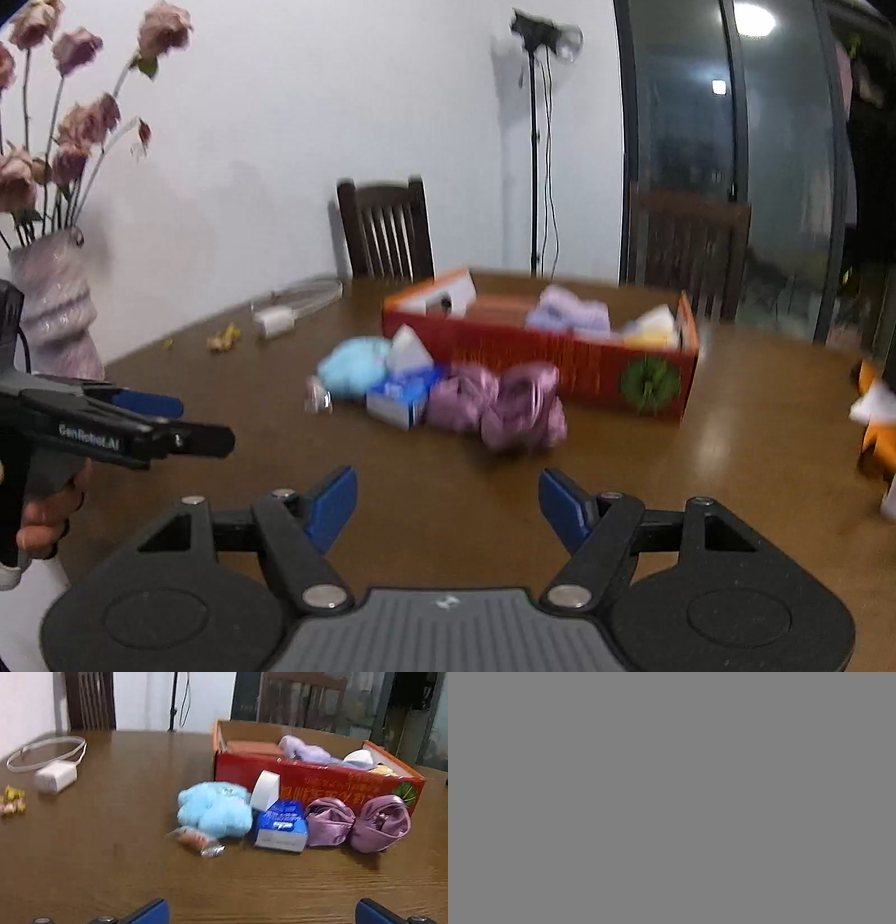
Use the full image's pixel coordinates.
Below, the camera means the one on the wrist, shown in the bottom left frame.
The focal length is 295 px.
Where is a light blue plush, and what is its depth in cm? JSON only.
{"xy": [213, 811], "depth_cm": 30.7}
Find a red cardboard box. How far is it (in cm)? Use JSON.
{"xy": [343, 786], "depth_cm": 39.7}
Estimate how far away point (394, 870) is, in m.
0.316
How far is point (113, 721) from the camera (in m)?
1.004
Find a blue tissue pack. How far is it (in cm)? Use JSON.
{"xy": [282, 825], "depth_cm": 30.9}
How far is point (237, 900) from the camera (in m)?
0.243
